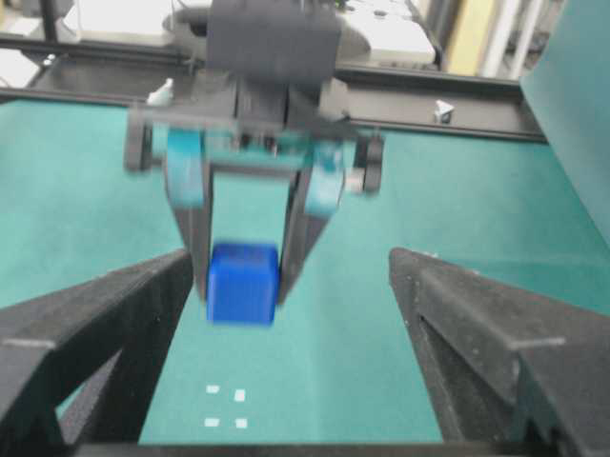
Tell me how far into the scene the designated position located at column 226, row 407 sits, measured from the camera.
17.3in

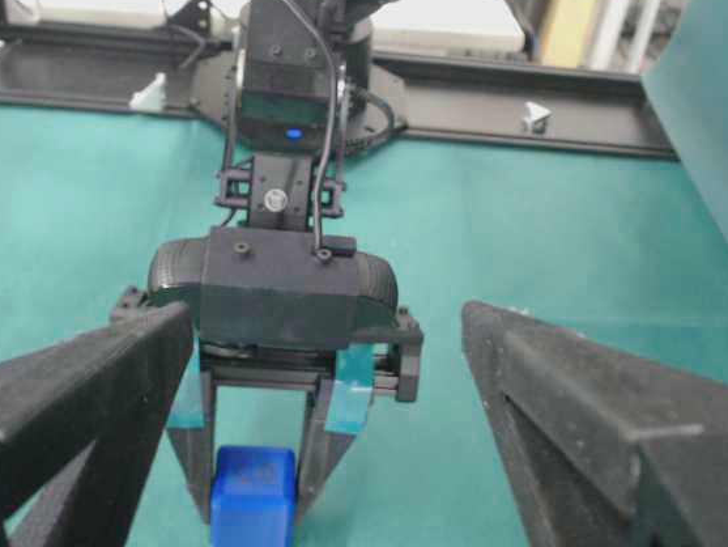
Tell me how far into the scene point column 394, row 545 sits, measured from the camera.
17.4in

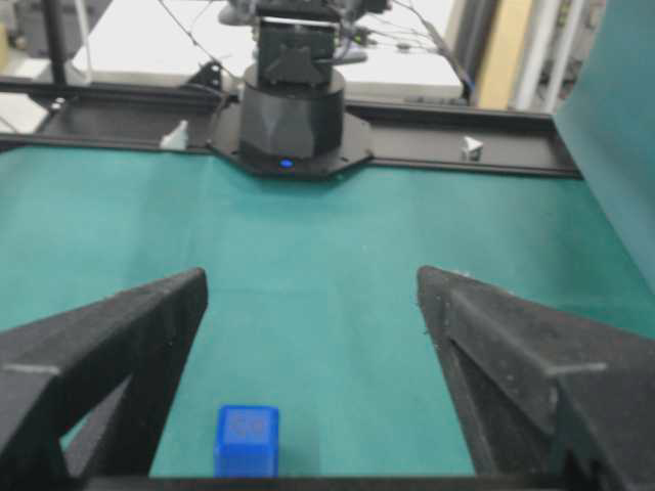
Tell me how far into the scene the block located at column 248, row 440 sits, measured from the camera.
15.2in

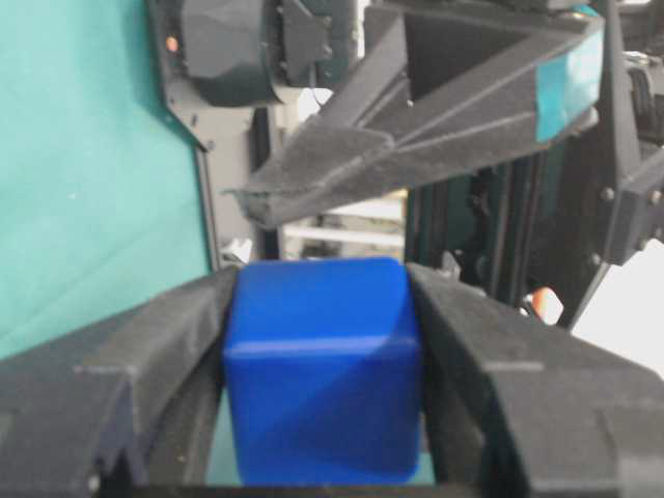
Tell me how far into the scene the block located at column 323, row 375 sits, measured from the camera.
5.1in

